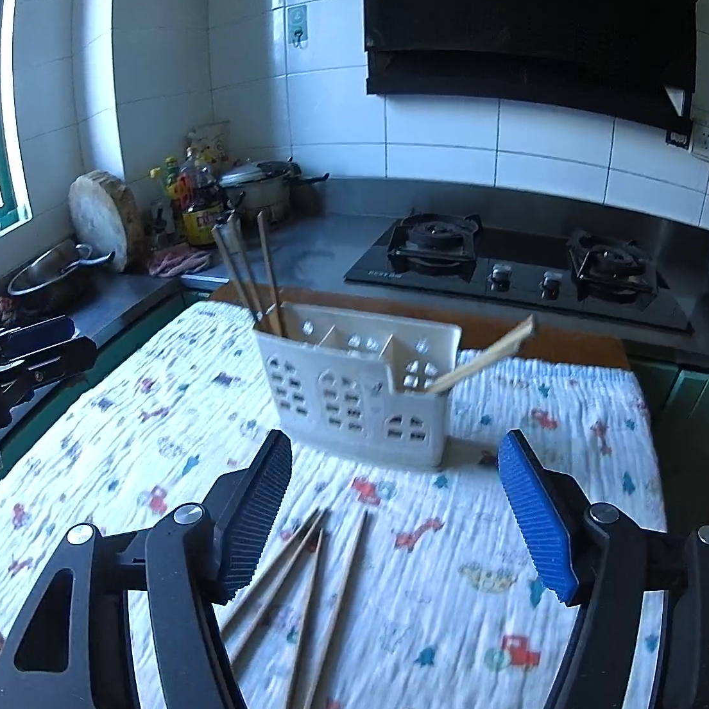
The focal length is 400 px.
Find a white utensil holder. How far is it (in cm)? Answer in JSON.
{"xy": [348, 376], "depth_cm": 34.4}
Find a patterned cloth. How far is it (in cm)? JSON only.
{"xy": [452, 637], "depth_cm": 24.4}
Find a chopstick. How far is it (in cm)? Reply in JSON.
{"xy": [473, 367], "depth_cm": 28.3}
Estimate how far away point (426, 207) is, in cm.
112.5
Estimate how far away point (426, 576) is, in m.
0.293
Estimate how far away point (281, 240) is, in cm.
102.6
